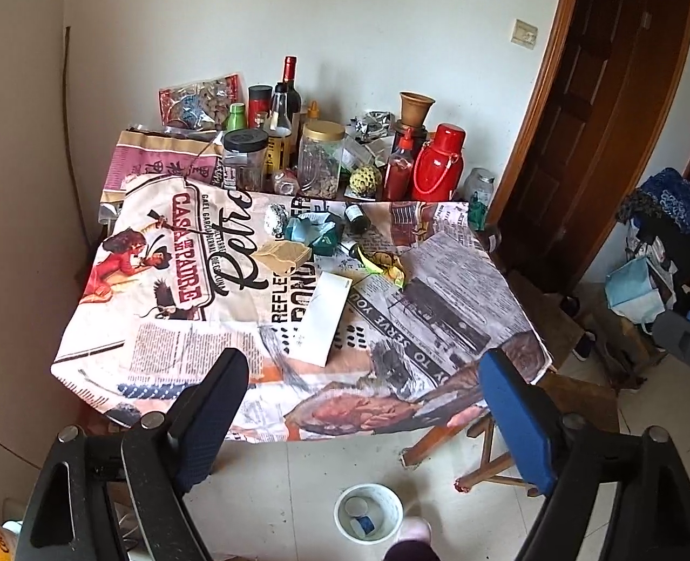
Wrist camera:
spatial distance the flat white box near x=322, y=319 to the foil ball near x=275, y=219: 21.8 cm
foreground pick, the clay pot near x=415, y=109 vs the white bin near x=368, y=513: The clay pot
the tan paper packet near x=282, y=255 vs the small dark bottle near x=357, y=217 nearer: The tan paper packet
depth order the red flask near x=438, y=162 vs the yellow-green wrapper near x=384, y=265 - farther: The red flask
